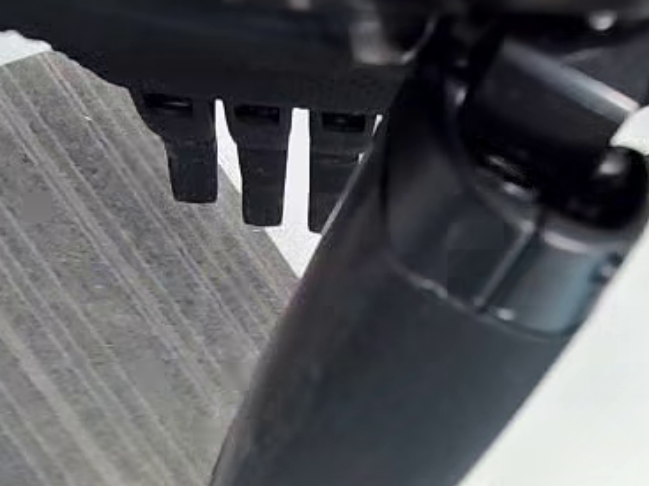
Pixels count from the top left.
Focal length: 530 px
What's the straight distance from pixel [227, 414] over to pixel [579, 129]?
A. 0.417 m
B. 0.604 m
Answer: B
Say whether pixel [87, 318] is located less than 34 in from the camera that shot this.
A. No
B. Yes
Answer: B
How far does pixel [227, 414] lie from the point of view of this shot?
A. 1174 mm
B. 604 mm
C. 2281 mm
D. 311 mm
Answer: B
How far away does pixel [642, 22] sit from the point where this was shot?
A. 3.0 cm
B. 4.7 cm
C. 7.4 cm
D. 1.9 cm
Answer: B
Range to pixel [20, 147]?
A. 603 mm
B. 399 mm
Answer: A
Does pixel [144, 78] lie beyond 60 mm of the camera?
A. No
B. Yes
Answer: B
